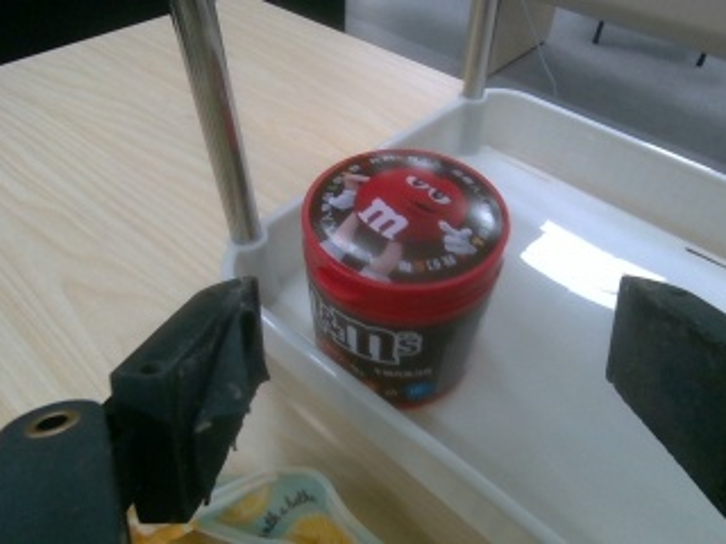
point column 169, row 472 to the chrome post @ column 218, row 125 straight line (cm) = 12
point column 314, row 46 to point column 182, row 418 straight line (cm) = 46
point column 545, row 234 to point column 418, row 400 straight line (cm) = 13
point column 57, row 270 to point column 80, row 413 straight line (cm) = 26
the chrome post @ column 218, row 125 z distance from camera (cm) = 16
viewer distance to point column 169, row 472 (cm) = 7
